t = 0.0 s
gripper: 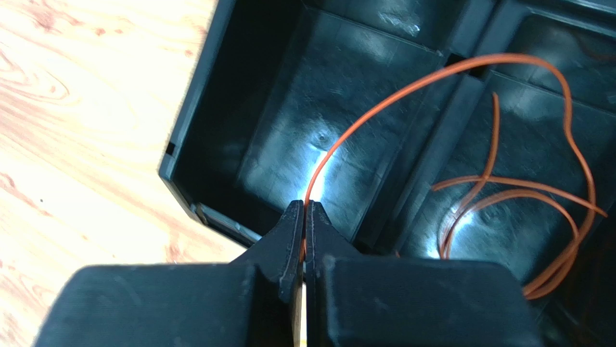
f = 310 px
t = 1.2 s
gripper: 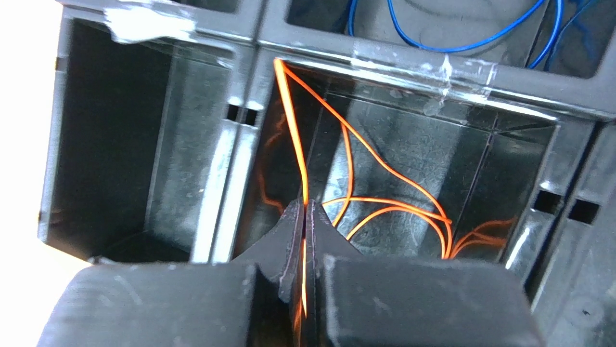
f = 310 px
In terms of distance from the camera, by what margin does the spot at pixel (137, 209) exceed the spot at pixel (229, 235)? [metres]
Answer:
roughly 0.112 m
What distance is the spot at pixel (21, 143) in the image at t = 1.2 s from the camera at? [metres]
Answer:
roughly 0.304 m
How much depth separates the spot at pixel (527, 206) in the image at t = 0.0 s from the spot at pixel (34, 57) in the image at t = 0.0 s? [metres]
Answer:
roughly 0.113 m
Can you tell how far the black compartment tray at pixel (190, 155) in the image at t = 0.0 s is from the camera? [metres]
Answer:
roughly 0.179 m
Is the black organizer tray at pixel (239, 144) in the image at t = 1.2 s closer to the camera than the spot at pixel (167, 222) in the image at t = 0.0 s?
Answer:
yes
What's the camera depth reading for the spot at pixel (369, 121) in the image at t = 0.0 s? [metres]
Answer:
roughly 0.212 m
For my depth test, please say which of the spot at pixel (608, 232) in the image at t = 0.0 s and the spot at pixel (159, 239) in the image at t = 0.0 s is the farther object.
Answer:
the spot at pixel (159, 239) in the image at t = 0.0 s
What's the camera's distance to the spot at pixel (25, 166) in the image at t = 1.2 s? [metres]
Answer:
roughly 0.305 m
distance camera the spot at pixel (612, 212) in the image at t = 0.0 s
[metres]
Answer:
roughly 0.176 m
